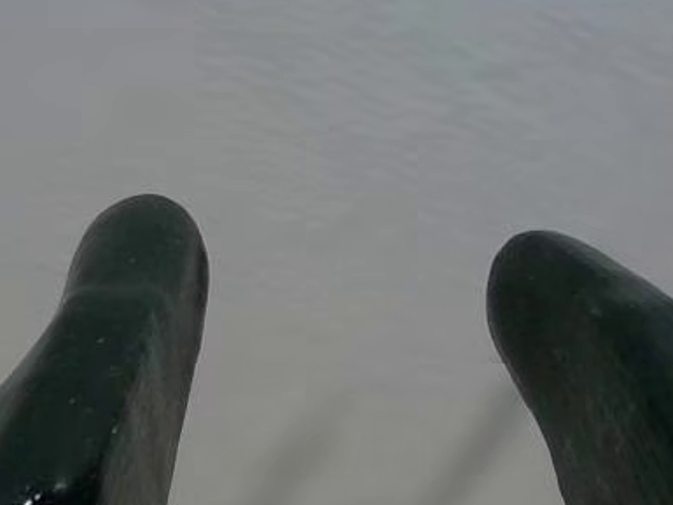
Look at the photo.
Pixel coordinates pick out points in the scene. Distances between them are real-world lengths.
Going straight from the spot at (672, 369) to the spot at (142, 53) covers 19.1 cm.
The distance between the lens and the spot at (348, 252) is 29.0 cm.
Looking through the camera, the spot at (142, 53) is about 21.8 cm away.
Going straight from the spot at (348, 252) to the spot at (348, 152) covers 4.9 cm.
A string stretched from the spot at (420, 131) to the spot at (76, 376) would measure 20.8 cm.
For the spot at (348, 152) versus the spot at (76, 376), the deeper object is the spot at (348, 152).
